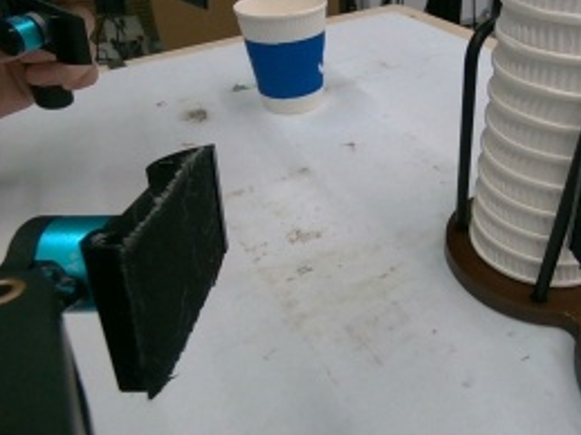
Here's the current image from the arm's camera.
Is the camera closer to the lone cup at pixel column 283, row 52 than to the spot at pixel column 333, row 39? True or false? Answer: True
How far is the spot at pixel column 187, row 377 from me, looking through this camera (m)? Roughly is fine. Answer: Roughly 0.24 m
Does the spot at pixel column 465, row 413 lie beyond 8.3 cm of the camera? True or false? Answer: True
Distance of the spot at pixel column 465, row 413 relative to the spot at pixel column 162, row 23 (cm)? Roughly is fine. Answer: Roughly 187 cm
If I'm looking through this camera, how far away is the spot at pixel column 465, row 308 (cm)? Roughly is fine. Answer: Roughly 25 cm
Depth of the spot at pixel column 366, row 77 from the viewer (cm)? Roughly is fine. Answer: Roughly 50 cm
